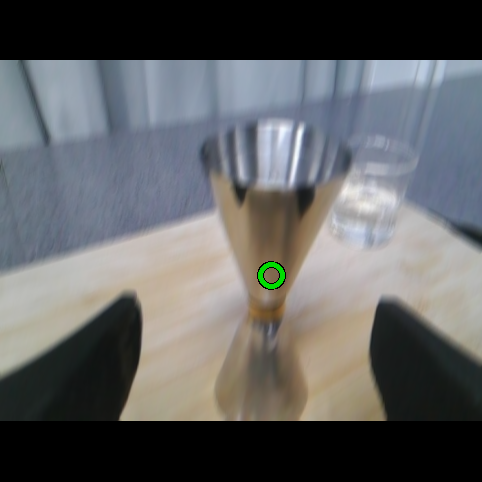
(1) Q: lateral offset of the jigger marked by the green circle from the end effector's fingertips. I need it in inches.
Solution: right: 0.2
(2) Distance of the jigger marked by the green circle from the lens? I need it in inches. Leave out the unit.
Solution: 5.2
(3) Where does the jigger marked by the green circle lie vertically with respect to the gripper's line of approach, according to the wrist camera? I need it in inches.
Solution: up: 0.2
